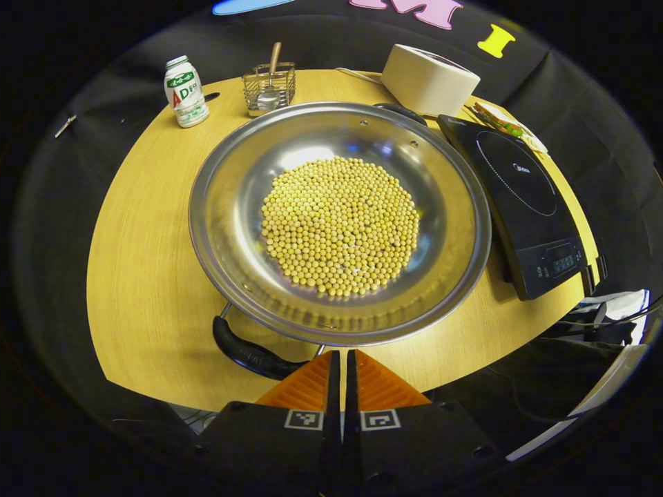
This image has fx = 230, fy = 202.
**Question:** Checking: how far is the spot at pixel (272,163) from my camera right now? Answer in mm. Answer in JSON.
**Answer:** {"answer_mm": 227}

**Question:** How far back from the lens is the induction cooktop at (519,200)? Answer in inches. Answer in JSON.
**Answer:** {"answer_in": 8.7}

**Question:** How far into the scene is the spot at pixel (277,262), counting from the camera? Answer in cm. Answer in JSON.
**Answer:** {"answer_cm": 20.1}

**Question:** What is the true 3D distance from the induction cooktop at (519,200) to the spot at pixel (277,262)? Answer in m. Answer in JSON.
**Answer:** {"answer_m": 0.328}

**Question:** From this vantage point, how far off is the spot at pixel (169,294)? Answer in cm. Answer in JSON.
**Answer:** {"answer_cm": 19.5}

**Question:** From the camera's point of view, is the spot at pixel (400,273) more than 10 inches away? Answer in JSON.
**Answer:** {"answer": false}

